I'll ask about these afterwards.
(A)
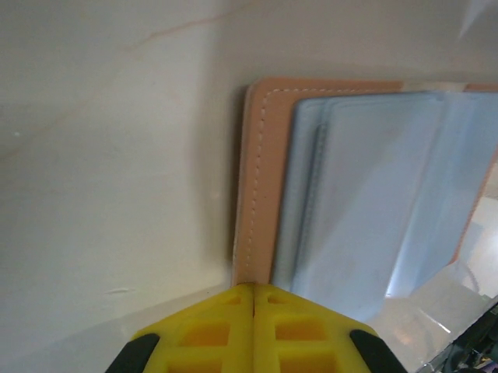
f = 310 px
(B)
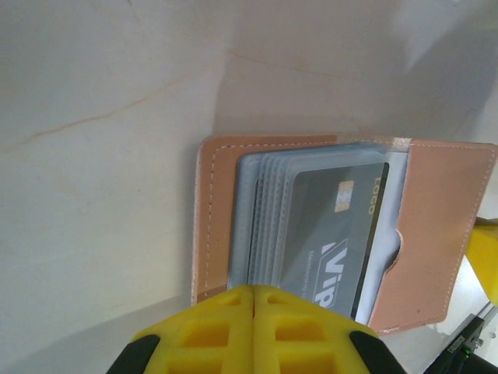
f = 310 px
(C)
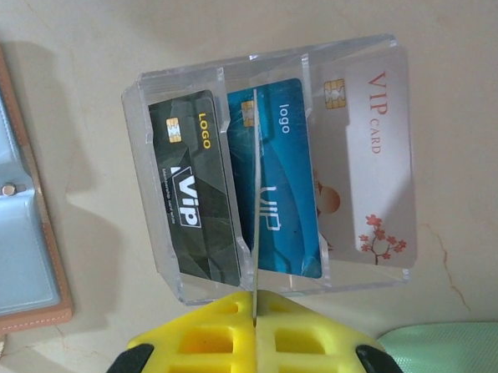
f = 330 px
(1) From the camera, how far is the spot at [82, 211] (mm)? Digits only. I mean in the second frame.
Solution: 69
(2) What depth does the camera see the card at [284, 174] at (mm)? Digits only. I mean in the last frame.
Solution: 138
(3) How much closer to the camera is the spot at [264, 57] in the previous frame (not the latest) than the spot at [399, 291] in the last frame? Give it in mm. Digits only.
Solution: 122
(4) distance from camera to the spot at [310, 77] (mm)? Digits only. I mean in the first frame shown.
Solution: 80
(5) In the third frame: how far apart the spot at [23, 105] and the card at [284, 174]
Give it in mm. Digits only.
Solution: 139
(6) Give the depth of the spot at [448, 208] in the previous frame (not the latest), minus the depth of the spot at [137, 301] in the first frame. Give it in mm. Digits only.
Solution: 65
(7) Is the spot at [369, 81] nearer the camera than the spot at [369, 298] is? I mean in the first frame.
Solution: Yep
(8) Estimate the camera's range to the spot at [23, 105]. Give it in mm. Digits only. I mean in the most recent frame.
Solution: 168
